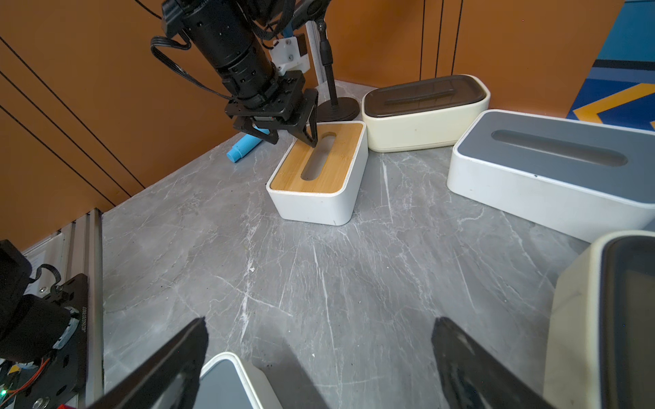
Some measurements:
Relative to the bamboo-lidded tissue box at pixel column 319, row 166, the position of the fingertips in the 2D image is lower.
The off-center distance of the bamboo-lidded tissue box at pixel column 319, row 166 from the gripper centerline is 0.2 in to the left.
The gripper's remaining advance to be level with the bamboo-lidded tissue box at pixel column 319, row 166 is 11.6 in.
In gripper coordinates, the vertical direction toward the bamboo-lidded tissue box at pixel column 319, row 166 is down.
